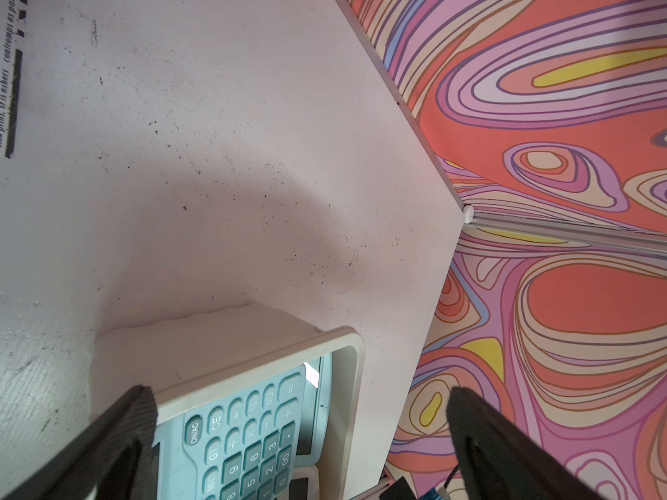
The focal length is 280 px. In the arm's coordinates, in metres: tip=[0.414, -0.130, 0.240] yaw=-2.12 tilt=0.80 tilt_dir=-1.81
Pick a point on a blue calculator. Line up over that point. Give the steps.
Blue calculator: at (252, 432)
Going straight down, the gripper lands at: (142, 260)
Error right in the image ≈ 0.027 m
Error up in the image ≈ -0.102 m
Image right, in the arm's axes = (cos(yaw), sin(yaw)) = (cos(-2.12), sin(-2.12)) = (-0.522, -0.853)
Image up, in the arm's axes = (-sin(yaw), cos(yaw)) = (0.853, -0.522)
Move = error right × image right + error up × image up = 0.027 × (-0.522, -0.853) + (-0.102) × (0.853, -0.522) = (-0.101, 0.030) m
Target = tip + move = (0.414, -0.130) + (-0.101, 0.030) = (0.313, -0.100) m
Distance to move = √((-0.101)² + 0.030²) = 0.105 m
Lined up before moving (within 0.02 m)? 0.105 ≥ 0.02, so no
